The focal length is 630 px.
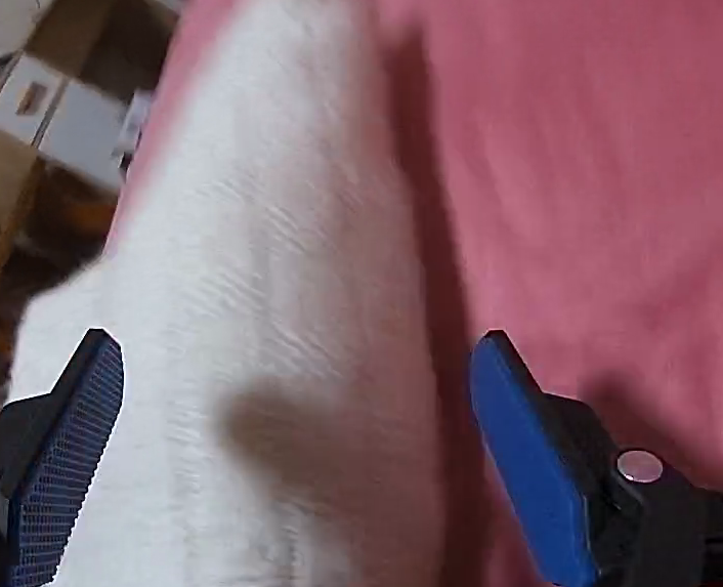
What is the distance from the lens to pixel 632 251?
0.452ft

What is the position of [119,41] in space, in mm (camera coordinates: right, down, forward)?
(-950, -973, 2213)

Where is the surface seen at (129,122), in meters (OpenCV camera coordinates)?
(-0.634, -0.458, 1.604)

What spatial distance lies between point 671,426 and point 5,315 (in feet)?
5.130

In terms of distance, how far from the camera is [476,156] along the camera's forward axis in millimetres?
194

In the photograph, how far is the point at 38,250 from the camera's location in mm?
1662

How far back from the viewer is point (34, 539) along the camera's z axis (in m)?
0.075

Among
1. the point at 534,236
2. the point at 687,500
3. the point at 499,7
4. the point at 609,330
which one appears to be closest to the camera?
the point at 687,500

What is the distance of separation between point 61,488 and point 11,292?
163.0cm

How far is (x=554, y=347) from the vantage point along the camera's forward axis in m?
0.147

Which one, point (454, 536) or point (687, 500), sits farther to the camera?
point (454, 536)

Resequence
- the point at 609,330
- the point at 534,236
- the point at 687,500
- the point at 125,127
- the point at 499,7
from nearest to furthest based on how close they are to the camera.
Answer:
the point at 687,500, the point at 609,330, the point at 534,236, the point at 499,7, the point at 125,127

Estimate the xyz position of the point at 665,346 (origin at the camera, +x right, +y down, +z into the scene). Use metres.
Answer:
(0.064, 0.013, 0.124)

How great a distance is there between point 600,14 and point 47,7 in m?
2.064

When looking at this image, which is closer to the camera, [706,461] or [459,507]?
[706,461]

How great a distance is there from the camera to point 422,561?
14.8 centimetres

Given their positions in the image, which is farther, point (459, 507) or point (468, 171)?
point (468, 171)

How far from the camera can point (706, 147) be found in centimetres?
12.9

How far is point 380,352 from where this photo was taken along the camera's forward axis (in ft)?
0.555

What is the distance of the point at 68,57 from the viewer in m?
1.755

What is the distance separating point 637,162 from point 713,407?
6.4cm

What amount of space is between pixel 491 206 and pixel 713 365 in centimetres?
8.5
